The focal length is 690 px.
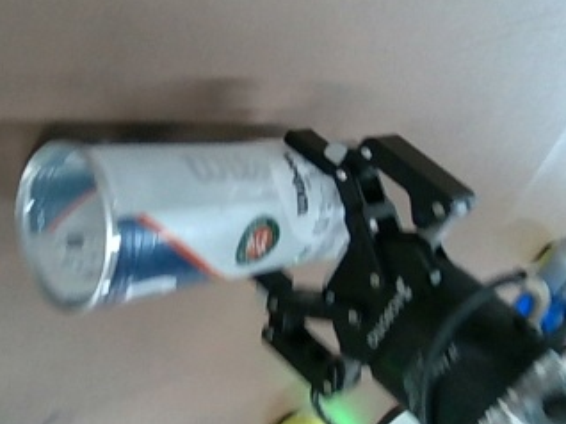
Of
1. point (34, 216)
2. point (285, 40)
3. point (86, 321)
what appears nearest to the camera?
point (34, 216)

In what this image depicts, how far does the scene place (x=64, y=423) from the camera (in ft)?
1.53

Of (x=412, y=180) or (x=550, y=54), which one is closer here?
(x=412, y=180)

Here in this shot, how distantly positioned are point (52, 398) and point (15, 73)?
24.3 centimetres

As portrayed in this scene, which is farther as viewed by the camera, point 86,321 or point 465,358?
point 86,321

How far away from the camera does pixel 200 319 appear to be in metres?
0.51

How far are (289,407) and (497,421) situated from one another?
0.45m

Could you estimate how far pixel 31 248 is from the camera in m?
0.31

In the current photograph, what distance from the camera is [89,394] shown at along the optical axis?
0.47 meters

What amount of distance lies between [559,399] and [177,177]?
19.7 cm

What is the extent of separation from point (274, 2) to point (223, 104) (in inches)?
2.39

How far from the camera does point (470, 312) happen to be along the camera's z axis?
1.110 feet

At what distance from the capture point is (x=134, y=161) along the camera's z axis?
292 millimetres

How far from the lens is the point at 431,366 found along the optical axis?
33.7 centimetres

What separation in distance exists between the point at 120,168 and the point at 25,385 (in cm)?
20.2

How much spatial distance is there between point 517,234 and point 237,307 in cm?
51.2

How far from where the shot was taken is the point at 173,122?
0.36 m

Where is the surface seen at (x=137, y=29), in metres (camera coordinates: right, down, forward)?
(-0.067, -0.083, 0.313)

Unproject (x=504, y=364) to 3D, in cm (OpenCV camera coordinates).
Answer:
(10.2, 7.1, 32.6)

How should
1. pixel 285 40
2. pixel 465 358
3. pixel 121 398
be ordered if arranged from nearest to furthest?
1. pixel 465 358
2. pixel 285 40
3. pixel 121 398

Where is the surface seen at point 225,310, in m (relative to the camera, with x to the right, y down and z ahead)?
(-0.045, 0.075, 0.523)

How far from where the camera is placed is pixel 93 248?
11.06 inches

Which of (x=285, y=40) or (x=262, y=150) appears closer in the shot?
(x=262, y=150)
